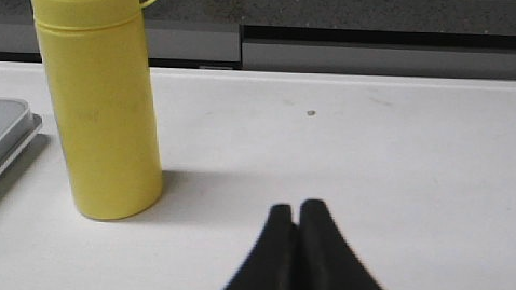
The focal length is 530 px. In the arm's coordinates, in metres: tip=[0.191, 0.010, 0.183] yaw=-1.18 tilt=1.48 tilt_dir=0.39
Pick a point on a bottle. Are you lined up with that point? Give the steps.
Bottle: at (87, 12)
Going straight down, the gripper lands: below the picture
Gap right in the picture ~ -0.124 m
Gap up in the picture ~ 0.204 m
Picture right, in the arm's axes = (cos(yaw), sin(yaw)) = (cos(-1.18), sin(-1.18)) = (0.381, -0.925)
Picture up, in the arm's axes = (-sin(yaw), cos(yaw)) = (0.925, 0.381)
Move = gap right * picture right + gap up * picture up = -0.124 * (0.381, -0.925) + 0.204 * (0.925, 0.381) = (0.141, 0.192) m
Goal = tip + move = (0.191, 0.010) + (0.141, 0.192) = (0.332, 0.202) m
Distance to move = sqrt(0.141**2 + 0.192**2) = 0.238 m
Lined up (within 0.02 m)? 0.238 >= 0.02, so no
